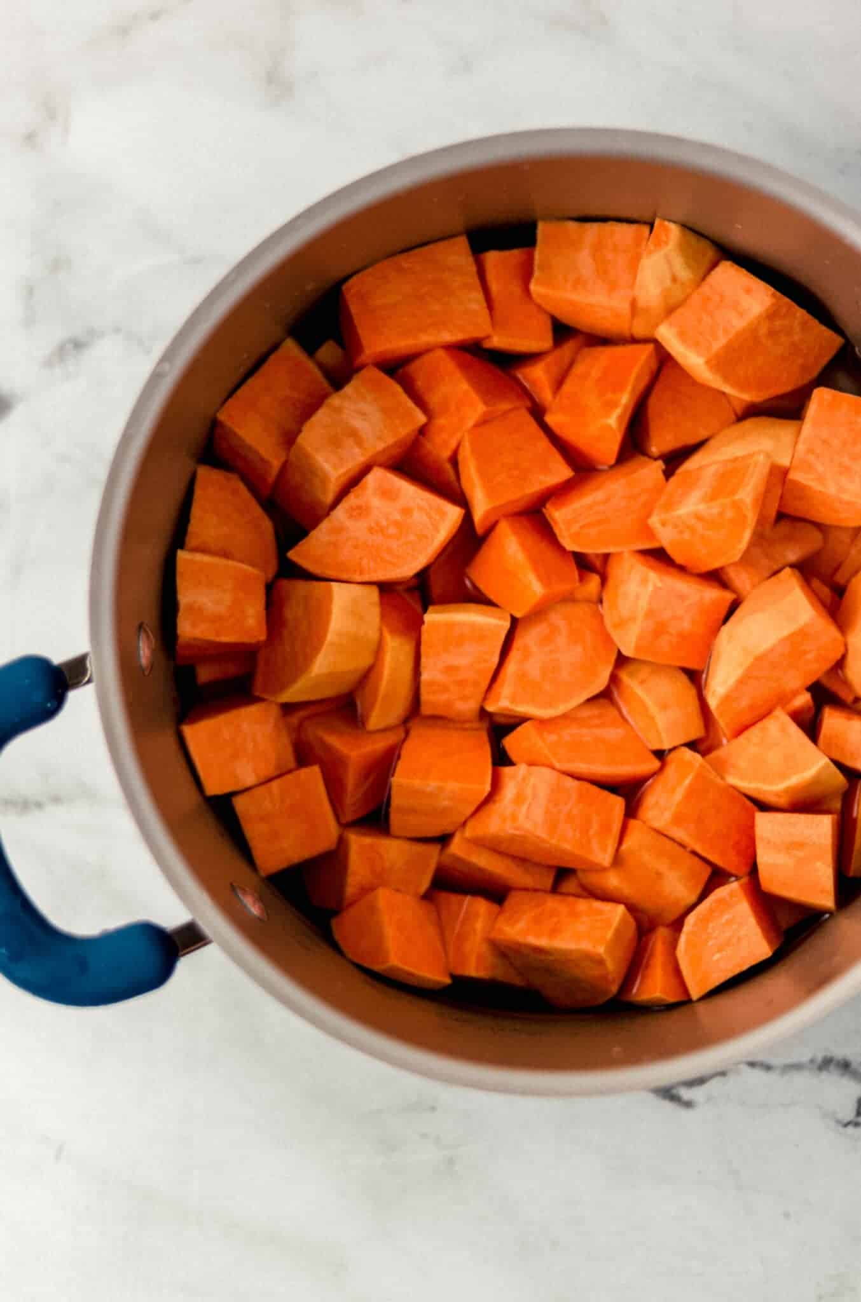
Tell me the distance from the camera to the orange sweet potato piece near <745, 336>. In millimeters, please. No need to be exact. Format: JSON
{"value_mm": 477}
how far away is the sweet potato chunk near <379, 531> from the camera in this shot
In millimeters, please. No need to be exact. Format: JSON
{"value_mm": 488}
Compute the depth of point <128, 1033> in camera coordinates. In millimeters, please. No need to be exact. Format: JSON
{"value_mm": 521}
From the camera, how far is point <179, 173>? In millimeters, please. No need to be exact. Format: JSON
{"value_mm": 521}
Camera-to-point <98, 233> range? In millimeters, please. No need to be exact. Format: JSON
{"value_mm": 524}
